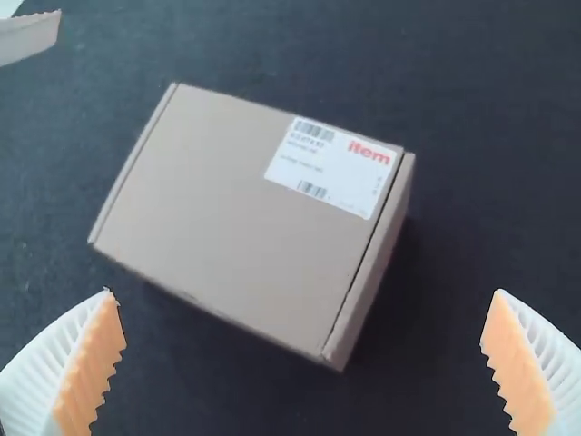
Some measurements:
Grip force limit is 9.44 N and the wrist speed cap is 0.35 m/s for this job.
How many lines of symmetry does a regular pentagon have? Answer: Five
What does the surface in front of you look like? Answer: A plain, dark surface
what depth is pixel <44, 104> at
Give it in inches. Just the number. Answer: 18.7
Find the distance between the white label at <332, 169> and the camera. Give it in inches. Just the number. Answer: 11.4
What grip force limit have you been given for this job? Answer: 9.44 N
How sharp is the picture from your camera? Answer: The picture is somewhat blurry, so the fine print is hard to read.
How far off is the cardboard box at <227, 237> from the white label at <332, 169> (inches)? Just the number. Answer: 2.8
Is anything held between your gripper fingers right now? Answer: No, nothing is held
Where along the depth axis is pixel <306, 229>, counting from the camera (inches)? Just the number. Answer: 11.0
